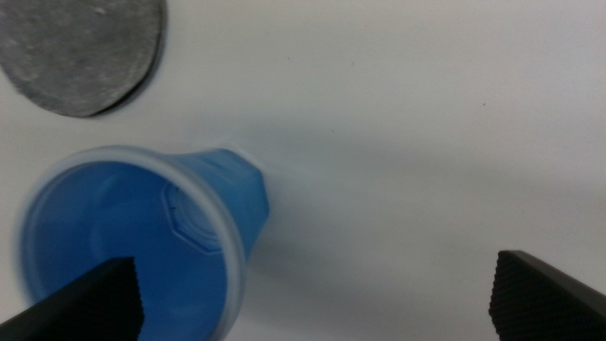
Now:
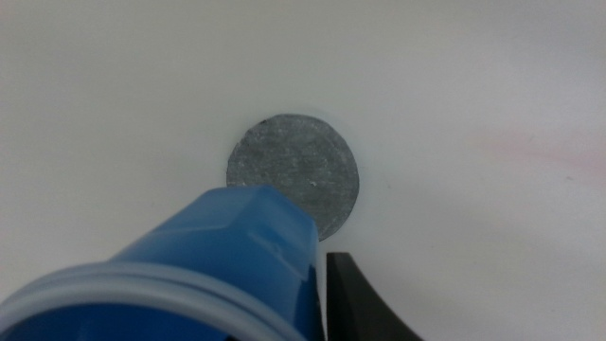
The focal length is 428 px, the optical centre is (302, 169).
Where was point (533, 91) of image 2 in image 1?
out of view
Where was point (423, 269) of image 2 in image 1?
[284, 95]
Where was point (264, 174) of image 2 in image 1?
[34, 19]
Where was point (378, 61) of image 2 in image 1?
out of view
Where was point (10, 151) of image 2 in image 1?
out of view
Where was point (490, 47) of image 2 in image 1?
out of view
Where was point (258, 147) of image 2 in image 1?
out of view
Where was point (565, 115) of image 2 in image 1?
out of view
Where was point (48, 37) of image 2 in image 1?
out of view
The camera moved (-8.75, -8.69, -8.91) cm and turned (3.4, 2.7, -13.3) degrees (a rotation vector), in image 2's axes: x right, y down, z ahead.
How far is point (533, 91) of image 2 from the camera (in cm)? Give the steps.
Same point in image 1: out of view, so can't triangulate
Estimated depth ≈ 26.1 cm
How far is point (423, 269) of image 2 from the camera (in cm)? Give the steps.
Same point in image 1: (284, 95)
Lens distortion: small
Without the rotation = (284, 95) rotated by (-3.4, -2.7, 13.3) degrees = (279, 116)
Disparity in y = 116 - 269 = -153 px
Pixels from centre = 116 - 169 = -53 px
Depth = (focal length · move down - pixels from centre · move ahead) / disparity = (428 · (-8.69) - (-53) · (-8.91)) / (-153) = (-3719.32 - 472.23) / (-153) = -4191.55 / (-153) = 27.4 cm
